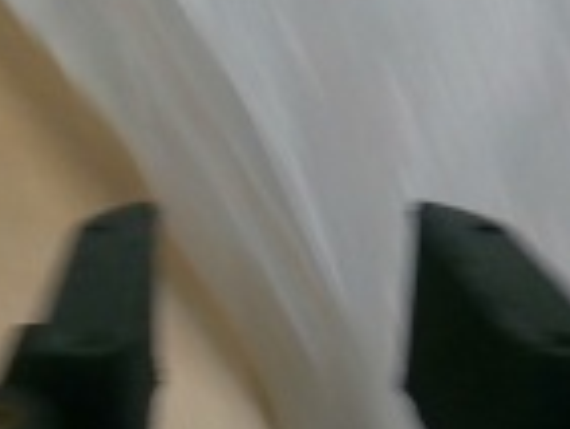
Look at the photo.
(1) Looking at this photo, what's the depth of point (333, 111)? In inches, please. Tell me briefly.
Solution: From the viewpoint of this photo, point (333, 111) is 6.4 inches away.
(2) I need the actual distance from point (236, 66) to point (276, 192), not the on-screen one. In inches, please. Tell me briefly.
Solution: Point (236, 66) and point (276, 192) are 1.3 inches apart.
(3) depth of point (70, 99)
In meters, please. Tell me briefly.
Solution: From the viewpoint of this photo, point (70, 99) is 0.161 meters away.
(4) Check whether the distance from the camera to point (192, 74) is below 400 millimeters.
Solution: Yep.
